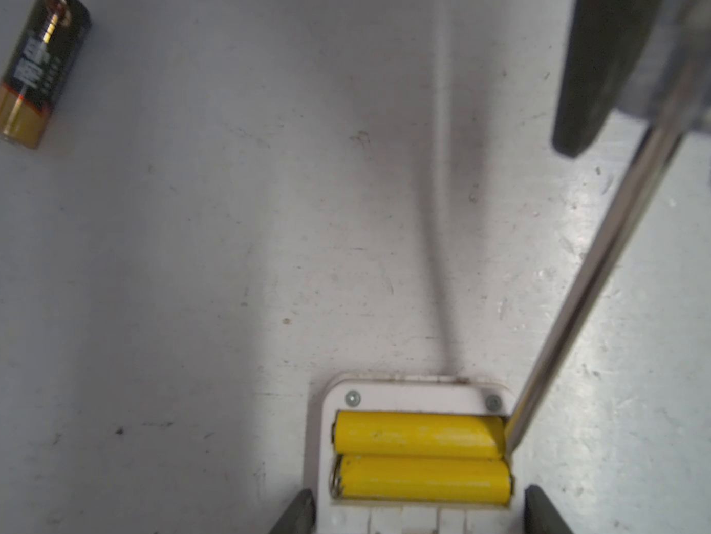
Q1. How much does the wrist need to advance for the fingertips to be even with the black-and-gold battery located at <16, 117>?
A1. 62 millimetres

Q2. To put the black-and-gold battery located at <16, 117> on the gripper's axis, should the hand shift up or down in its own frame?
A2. up

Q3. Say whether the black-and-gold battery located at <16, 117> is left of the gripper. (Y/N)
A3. Y

